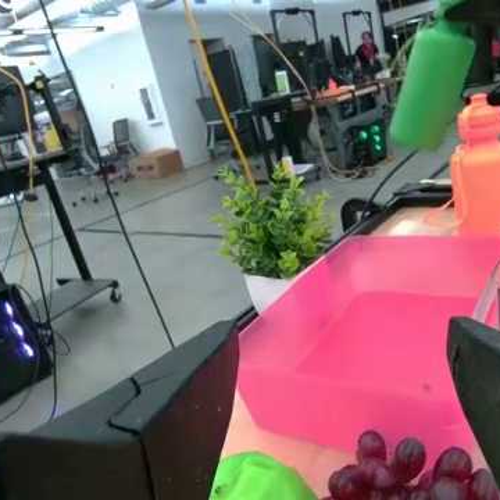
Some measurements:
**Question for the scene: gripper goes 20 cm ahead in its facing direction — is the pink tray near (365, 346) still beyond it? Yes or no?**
yes

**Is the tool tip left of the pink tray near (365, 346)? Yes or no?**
yes

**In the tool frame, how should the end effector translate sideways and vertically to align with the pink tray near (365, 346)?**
5.2 cm right, then 17.4 cm down

